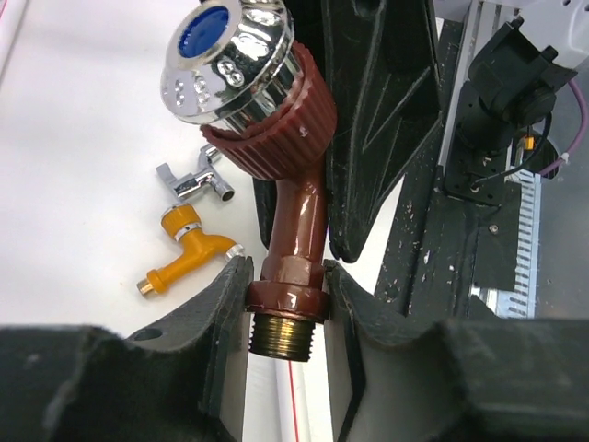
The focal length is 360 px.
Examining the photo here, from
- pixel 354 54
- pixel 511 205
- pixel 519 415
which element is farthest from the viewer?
pixel 511 205

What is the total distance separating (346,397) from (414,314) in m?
0.309

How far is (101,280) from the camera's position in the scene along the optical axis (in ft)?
1.257

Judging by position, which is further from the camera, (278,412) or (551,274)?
(551,274)

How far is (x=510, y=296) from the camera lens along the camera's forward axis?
0.384 metres

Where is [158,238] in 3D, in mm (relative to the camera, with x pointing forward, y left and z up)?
(407, 154, -18)

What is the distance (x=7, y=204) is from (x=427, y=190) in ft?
1.656

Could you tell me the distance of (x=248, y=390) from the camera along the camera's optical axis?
0.339m

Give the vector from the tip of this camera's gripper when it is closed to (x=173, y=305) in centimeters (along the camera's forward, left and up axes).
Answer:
(22.4, 12.3, -6.7)

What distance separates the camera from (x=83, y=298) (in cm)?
37.4

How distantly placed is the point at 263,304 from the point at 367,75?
78mm

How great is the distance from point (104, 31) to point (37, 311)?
0.441 m

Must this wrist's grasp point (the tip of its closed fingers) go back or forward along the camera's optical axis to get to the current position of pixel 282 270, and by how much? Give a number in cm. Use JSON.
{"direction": "back", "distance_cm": 3.3}

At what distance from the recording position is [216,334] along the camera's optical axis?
8.4cm

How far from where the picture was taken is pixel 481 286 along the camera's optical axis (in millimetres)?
388

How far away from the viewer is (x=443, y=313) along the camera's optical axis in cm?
37.7

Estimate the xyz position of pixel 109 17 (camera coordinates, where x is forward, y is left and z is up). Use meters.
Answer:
(0.578, 0.300, 0.332)

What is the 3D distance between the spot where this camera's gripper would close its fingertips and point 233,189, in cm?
28.6

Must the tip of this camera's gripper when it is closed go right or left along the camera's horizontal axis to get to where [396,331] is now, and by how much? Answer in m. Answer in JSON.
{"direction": "right", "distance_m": 0.024}

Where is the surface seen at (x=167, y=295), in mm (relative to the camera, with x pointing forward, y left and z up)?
(379, 135, -76)

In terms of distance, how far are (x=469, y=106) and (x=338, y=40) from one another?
0.438 metres

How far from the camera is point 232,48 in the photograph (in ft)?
0.294

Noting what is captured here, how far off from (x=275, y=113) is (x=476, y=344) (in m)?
0.080

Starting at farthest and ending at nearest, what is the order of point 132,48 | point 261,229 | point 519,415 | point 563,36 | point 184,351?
1. point 132,48
2. point 563,36
3. point 261,229
4. point 184,351
5. point 519,415

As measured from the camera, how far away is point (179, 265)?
37.4 centimetres

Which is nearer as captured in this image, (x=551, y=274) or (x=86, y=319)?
(x=86, y=319)

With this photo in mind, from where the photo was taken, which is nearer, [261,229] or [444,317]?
[261,229]
